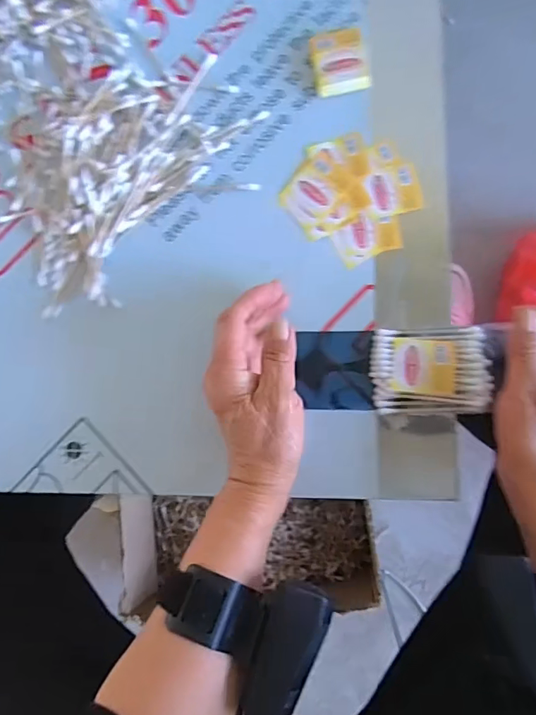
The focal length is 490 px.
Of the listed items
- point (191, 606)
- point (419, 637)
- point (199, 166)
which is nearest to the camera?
point (191, 606)

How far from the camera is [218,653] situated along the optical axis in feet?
0.88

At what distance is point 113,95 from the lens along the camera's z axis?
40.2cm

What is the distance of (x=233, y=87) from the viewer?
1.332 ft

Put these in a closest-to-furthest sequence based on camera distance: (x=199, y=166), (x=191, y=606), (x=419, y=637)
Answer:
(x=191, y=606), (x=419, y=637), (x=199, y=166)

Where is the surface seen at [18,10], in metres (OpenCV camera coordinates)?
(-0.204, -0.283, 0.403)

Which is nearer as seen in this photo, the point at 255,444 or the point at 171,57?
the point at 255,444

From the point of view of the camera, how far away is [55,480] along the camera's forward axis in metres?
0.39

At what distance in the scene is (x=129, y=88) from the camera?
15.94 inches

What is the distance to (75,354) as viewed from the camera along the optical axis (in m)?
0.40

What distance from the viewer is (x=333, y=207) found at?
1.263 ft

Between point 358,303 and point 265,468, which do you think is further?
point 358,303

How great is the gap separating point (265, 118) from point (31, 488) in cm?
35.2

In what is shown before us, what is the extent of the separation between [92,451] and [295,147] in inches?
11.49

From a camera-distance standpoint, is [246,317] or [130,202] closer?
[246,317]

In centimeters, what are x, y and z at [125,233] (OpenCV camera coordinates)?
(-11.5, -10.0, 39.9)

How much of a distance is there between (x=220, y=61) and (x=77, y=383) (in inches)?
11.36

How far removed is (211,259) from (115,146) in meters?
0.12

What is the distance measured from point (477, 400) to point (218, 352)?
0.19 metres

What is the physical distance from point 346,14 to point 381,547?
709mm

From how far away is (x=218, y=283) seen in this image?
40.4cm

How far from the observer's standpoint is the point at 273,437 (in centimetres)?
29.8

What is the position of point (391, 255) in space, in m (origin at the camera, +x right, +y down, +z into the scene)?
(0.095, -0.078, 0.379)
